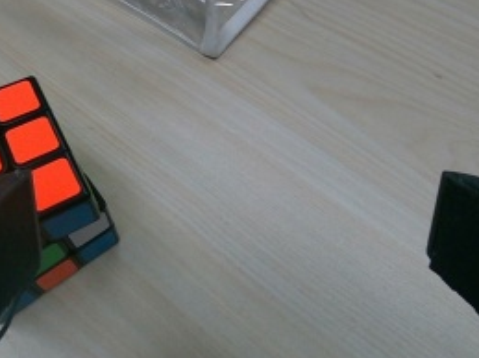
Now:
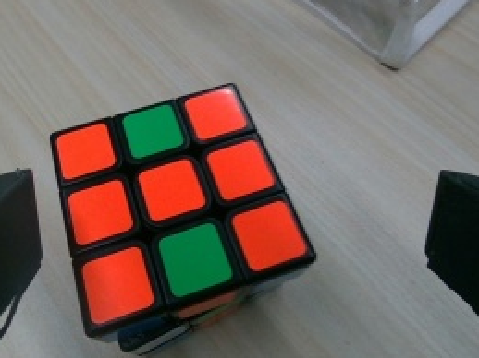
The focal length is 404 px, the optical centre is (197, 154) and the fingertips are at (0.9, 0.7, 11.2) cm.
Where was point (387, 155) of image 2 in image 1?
[206, 127]
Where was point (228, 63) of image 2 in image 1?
[72, 70]
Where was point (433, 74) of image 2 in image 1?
[245, 59]
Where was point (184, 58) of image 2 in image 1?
[32, 70]
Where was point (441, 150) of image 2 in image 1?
[249, 116]
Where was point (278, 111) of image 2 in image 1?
[115, 104]
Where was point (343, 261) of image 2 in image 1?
[169, 216]
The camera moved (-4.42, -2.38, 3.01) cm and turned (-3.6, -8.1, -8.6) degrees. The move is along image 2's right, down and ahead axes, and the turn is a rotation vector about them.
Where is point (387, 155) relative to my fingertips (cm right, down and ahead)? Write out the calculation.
Same point in image 1: (206, 127)
Lens distortion: small
With the camera's turn undone = (206, 127) rotated by (3.6, 8.1, 8.6) degrees = (270, 107)
Parallax in x = 270 - 387 = -117 px
Pixels from centre = 270 - 197 = 73 px
Depth = (focal length · move right - pixels from centre · move ahead) / parallax = (404 · (-4.42) - 73 · 3.01) / (-117) = (-1785.68 - 219.73) / (-117) = -2005.41 / (-117) = 17.1 cm
Right of the camera = (x - centre x) · depth / focal length = (387 - 197) · 17.1 / 404 = 8.0 cm
Down from the camera = (y - centre y) · depth / focal length = (155 - 154) · 17.1 / 404 = 0.0 cm
From the fingertips = (right, down, depth) - fingertips = (8.0, 0.0, 17.1) - (0.9, 0.7, 11.2) = (7.1, -0.7, 5.9) cm
Would closing now pinch that exact spot? no
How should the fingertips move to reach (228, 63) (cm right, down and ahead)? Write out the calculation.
Same point in image 1: (72, 70)
Lens distortion: small
With the camera's turn undone = (72, 70) rotated by (3.6, 8.1, 8.6) degrees = (146, 33)
Parallax in x = 146 - 228 = -82 px
Pixels from centre = 146 - 197 = -51 px
Depth = (focal length · move right - pixels from centre · move ahead) / parallax = (404 · (-4.42) - (-51) · 3.01) / (-82) = (-1785.68 - (-153.51)) / (-82) = -1632.17 / (-82) = 19.9 cm
Right of the camera = (x - centre x) · depth / focal length = (228 - 197) · 19.9 / 404 = 1.5 cm
Down from the camera = (y - centre y) · depth / focal length = (63 - 154) · 19.9 / 404 = -4.5 cm
From the fingertips = (right, down, depth) - fingertips = (1.5, -4.5, 19.9) - (0.9, 0.7, 11.2) = (0.6, -5.2, 8.7) cm
Would closing now pinch that exact spot? no
